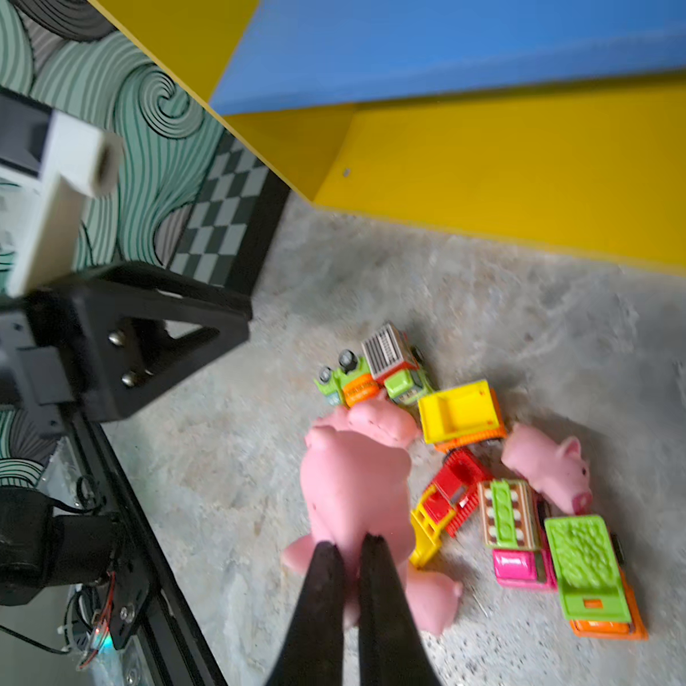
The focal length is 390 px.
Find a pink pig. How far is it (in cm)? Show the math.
Position in the image: (549, 463)
Opposite edges: (534, 489), (575, 438)
Size in pixels = √((575 - 534)² + (489 - 438)²) = 65 px
Physical size ≈ 3.0 cm
Depth = focal length × physical size / size in pixels = 390 × 3.0 / 65 = 18.0 cm
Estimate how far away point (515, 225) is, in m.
0.256
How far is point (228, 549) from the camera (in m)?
0.333
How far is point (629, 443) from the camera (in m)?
0.193
